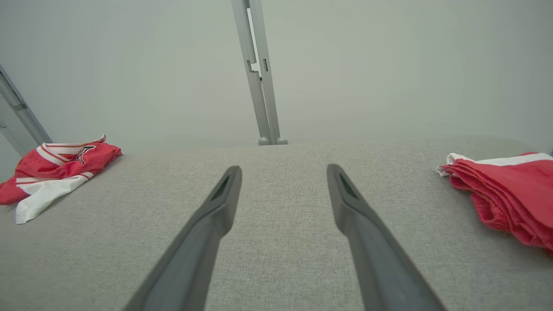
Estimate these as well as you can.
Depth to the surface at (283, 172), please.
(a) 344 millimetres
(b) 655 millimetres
a
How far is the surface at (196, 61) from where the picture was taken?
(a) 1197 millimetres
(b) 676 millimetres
b
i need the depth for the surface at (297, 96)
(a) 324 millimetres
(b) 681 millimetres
b
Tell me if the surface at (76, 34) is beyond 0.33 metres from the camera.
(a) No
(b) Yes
b
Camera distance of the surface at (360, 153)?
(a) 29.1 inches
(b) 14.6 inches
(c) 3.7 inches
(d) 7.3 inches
b
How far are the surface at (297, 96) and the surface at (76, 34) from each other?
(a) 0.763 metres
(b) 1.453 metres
a
